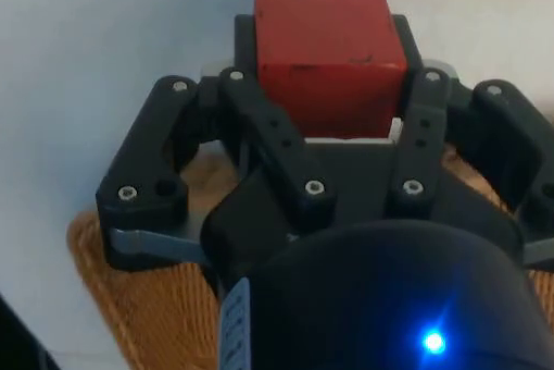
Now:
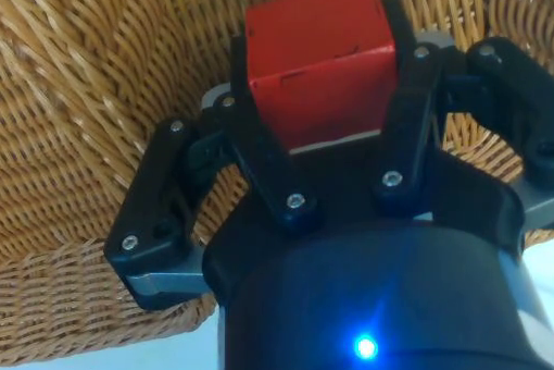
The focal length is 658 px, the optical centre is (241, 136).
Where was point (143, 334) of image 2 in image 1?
out of view
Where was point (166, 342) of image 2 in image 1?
out of view
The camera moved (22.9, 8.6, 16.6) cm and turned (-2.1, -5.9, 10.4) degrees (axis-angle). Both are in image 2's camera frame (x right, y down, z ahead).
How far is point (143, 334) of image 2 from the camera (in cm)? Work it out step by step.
Match in image 1: out of view, so can't triangulate
Estimated depth ~ 37.7 cm
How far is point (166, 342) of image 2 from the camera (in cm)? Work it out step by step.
Match in image 1: out of view, so can't triangulate
Estimated depth ~ 52.1 cm
